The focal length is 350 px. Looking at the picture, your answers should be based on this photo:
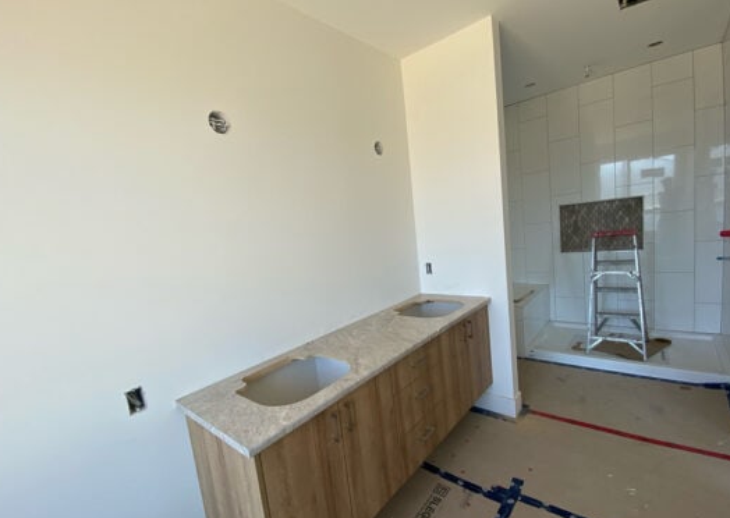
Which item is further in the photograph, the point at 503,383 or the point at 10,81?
the point at 503,383

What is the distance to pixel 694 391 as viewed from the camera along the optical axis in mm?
2533

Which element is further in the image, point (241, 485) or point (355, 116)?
point (355, 116)

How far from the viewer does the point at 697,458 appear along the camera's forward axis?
1.90 meters

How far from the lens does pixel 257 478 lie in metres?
1.03

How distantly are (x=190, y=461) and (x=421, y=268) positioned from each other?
6.34ft

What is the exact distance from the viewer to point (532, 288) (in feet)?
12.5

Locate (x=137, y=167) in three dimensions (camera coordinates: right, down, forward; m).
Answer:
(-0.86, -0.34, 1.29)

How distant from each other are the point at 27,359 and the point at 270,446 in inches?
31.6

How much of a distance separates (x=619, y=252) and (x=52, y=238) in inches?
169

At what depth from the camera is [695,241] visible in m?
3.20

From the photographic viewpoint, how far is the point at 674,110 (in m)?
3.19

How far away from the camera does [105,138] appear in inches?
48.0

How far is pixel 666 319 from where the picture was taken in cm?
340

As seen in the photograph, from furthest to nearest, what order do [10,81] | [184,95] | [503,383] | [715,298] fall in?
[715,298] → [503,383] → [184,95] → [10,81]

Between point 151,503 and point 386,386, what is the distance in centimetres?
102

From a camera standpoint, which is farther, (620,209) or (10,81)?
(620,209)

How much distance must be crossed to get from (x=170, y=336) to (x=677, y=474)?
2.58 metres

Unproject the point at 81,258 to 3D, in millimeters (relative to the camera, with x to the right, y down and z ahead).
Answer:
(-965, 0, 1146)

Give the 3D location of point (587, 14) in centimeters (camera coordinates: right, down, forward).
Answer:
(140, -154, 231)

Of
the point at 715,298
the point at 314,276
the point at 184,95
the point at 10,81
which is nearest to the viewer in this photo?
the point at 10,81

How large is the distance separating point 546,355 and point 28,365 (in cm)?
355

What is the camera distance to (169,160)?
138cm
